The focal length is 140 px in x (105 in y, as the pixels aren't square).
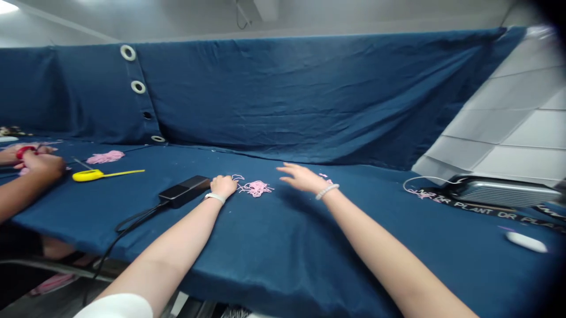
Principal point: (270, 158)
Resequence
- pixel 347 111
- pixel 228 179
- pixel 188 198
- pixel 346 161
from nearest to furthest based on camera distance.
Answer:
pixel 188 198, pixel 228 179, pixel 347 111, pixel 346 161

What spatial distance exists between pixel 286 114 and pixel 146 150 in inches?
33.88

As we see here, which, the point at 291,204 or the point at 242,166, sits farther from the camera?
the point at 242,166

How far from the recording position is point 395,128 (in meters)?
0.618

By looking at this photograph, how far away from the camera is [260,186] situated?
47.5 centimetres

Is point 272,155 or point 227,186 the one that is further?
point 272,155

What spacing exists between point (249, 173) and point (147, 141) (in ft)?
2.636

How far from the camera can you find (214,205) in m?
0.343

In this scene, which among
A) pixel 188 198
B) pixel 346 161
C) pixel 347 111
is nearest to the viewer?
pixel 188 198

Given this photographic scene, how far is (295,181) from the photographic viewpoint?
0.345 m

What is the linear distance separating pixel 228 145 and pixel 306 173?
726mm

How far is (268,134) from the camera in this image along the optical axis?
732 mm

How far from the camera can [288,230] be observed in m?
0.318

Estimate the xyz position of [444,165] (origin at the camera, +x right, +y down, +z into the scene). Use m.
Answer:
(0.712, 0.040, 0.571)

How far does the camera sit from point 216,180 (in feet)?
1.517

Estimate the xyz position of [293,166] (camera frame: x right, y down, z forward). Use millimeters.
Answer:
(61, 30, 382)

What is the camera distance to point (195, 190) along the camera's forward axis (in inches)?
15.89

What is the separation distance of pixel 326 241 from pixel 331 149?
20.80 inches

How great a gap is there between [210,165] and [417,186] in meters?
0.923

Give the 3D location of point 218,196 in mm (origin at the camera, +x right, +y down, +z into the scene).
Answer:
(-141, 134, 369)

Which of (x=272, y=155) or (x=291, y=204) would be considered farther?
(x=272, y=155)

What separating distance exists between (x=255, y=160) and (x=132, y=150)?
728 millimetres

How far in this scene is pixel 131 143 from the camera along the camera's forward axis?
2.938 ft
